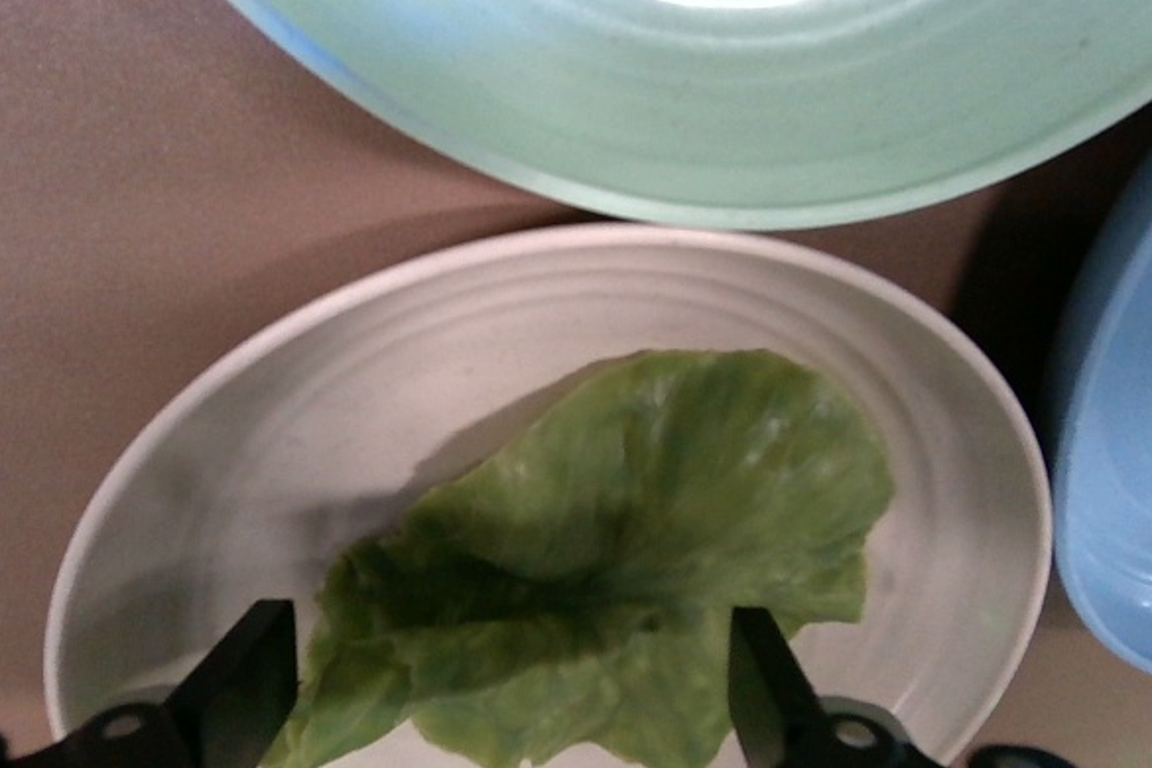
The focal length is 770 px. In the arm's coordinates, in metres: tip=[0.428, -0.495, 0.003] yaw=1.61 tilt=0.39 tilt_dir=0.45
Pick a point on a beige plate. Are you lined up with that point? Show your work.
Beige plate: at (320, 386)
Where the gripper would land: (513, 645)
Gap right in the picture ≈ -0.030 m
Gap up in the picture ≈ 0.068 m
Picture right, in the arm's axes = (cos(yaw), sin(yaw)) = (cos(1.61), sin(1.61)) = (-0.039, 0.999)
Picture up, in the arm's axes = (-sin(yaw), cos(yaw)) = (-0.999, -0.039)
Move = gap right · picture right + gap up · picture up = -0.030 · (-0.039, 0.999) + 0.068 · (-0.999, -0.039) = (-0.067, -0.033) m
New position = tip + move = (0.428, -0.495) + (-0.067, -0.033) = (0.361, -0.528) m
Distance to move = √((-0.067)² + (-0.033)²) = 0.075 m
Lined up (within 0.02 m)? 0.075 ≥ 0.02, so no
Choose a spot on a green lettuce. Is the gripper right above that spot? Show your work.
Green lettuce: at (654, 507)
Where the gripper would land: (513, 645)
Gap right in the picture ≈ 0.028 m
Gap up in the picture ≈ 0.035 m
Picture right, in the arm's axes = (cos(yaw), sin(yaw)) = (cos(1.61), sin(1.61)) = (-0.039, 0.999)
Picture up, in the arm's axes = (-sin(yaw), cos(yaw)) = (-0.999, -0.039)
Move = gap right · picture right + gap up · picture up = 0.028 · (-0.039, 0.999) + 0.035 · (-0.999, -0.039) = (-0.036, 0.027) m
New position = tip + move = (0.428, -0.495) + (-0.036, 0.027) = (0.392, -0.468) m
Distance to move = √((-0.036)² + 0.027²) = 0.045 m
Lined up (within 0.02 m)? 0.045 ≥ 0.02, so no
